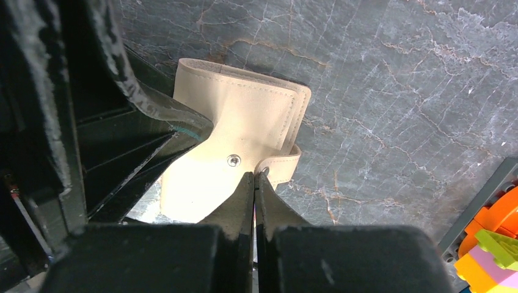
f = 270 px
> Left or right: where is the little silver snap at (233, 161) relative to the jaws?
left
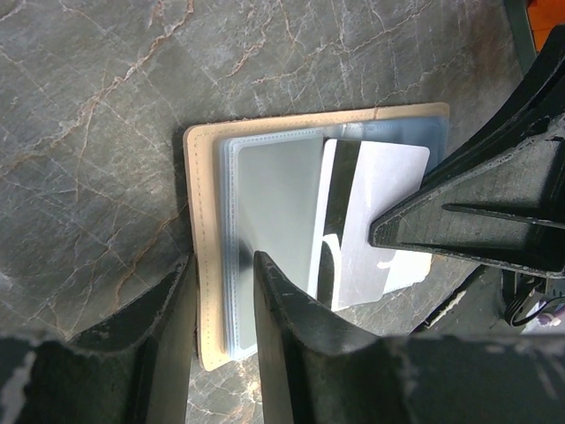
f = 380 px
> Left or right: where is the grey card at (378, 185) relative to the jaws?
right
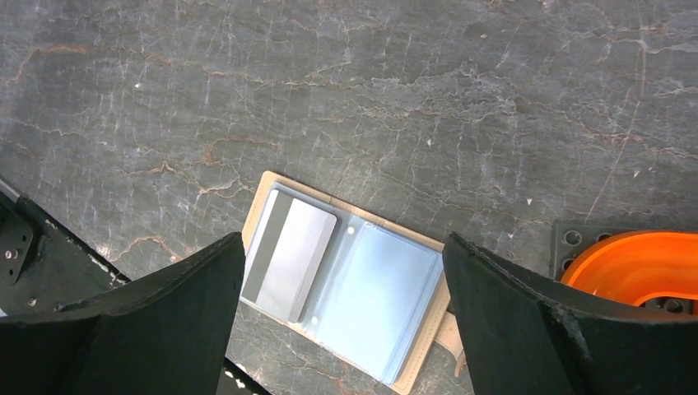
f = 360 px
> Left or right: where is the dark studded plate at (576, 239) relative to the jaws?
right
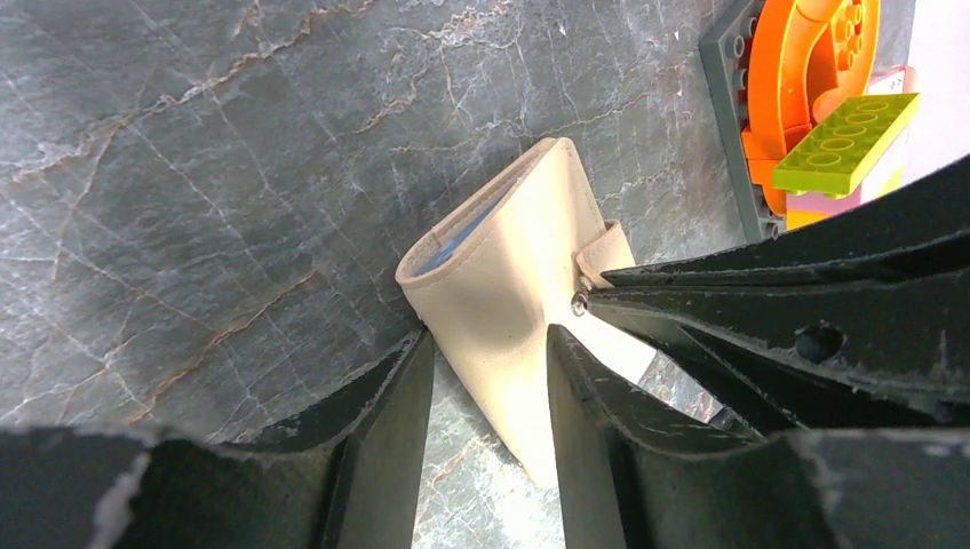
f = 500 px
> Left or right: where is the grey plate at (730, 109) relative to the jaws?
right
